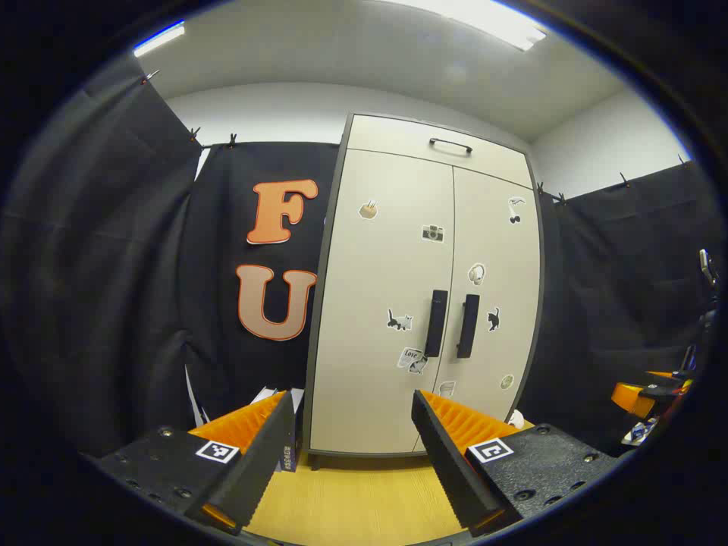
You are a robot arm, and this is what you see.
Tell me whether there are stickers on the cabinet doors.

Yes, there are several.

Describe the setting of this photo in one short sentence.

It is an indoor space with black curtains hung along the walls and a light wood-toned surface below the cabinet.

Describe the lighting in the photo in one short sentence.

The scene is lit by bright fluorescent-style lights on the ceiling.

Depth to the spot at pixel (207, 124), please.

That's 928 millimetres.

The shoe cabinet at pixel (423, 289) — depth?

I'd say 480 millimetres.

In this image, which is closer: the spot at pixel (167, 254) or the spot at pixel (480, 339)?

I'd say the spot at pixel (480, 339).

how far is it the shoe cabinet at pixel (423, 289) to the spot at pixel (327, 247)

It comes to 215 millimetres.

